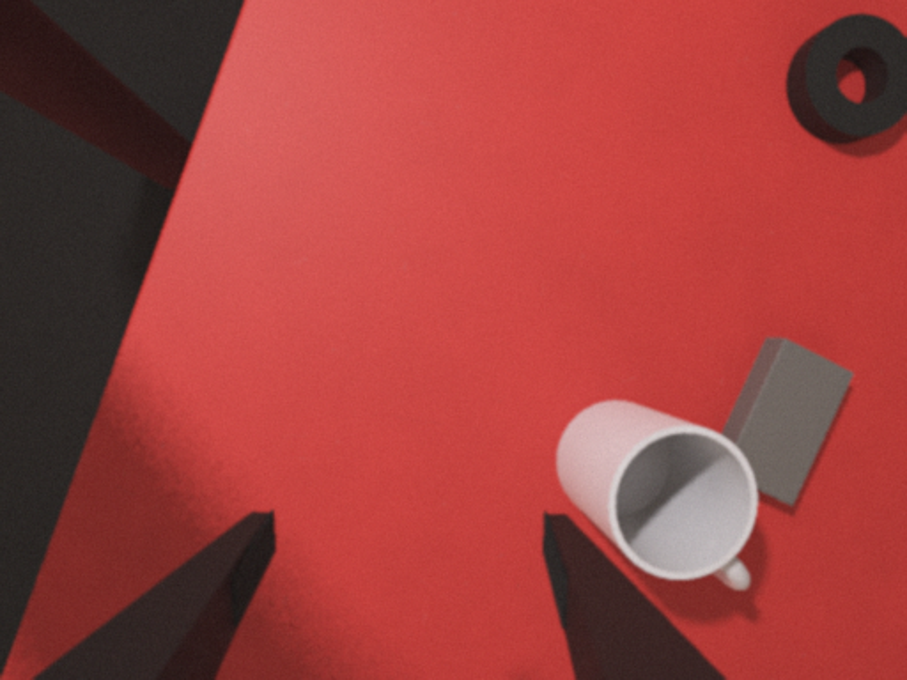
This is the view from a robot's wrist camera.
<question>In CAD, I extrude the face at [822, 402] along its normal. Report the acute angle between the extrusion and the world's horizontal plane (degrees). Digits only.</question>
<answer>90</answer>
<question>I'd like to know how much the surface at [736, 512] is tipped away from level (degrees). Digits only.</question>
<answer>90</answer>
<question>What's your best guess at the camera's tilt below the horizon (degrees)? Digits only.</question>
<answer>84</answer>
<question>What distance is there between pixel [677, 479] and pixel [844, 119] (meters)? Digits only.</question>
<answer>0.227</answer>
